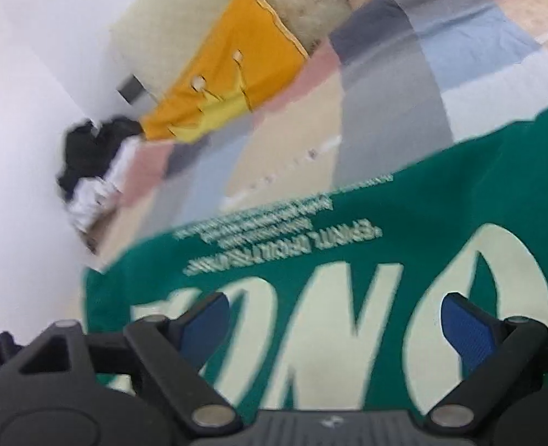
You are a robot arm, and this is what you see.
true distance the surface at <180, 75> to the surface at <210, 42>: 0.17 metres
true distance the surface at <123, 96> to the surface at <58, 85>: 0.36 metres
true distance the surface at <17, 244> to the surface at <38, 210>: 0.17 metres
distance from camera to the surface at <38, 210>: 1.42 metres
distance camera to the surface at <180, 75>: 1.21 metres
